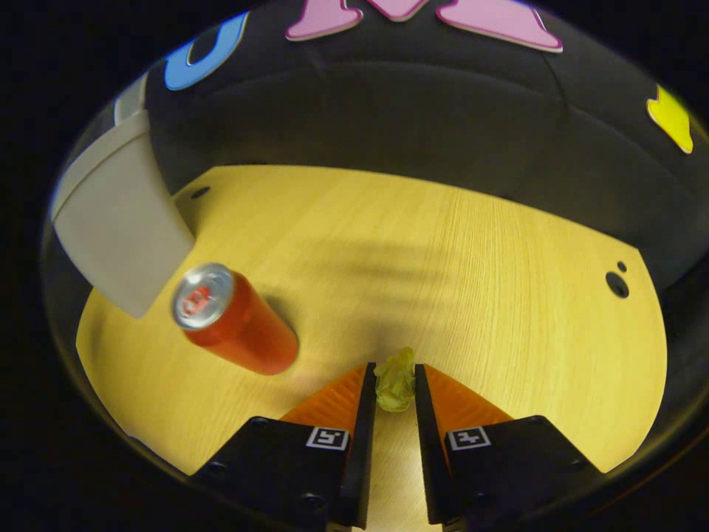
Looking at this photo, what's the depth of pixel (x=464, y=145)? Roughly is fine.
about 28 centimetres
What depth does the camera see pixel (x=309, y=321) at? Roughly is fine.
about 23 centimetres
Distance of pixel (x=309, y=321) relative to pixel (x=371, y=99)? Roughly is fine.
about 34 centimetres
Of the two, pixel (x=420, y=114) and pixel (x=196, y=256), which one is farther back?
pixel (x=196, y=256)
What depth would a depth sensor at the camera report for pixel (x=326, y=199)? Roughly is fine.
about 36 centimetres
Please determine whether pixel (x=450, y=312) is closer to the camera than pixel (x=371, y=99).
yep
